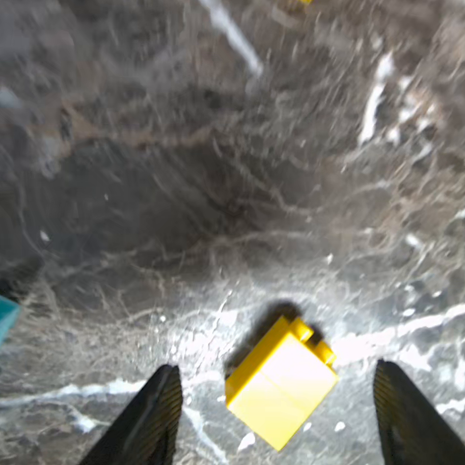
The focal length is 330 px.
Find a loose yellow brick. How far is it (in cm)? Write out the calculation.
Pixel: (282, 388)
Opposite edges: (250, 351), (316, 408)
Size in the image = √((316 − 250)² + (408 − 351)²) = 87 px
True size ≈ 3.6 cm
Depth = focal length × true size ÷ size in the image = 330 × 3.6 ÷ 87 = 13.7 cm
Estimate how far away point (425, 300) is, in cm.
16.5
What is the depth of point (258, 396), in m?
0.14
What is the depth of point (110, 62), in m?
0.13
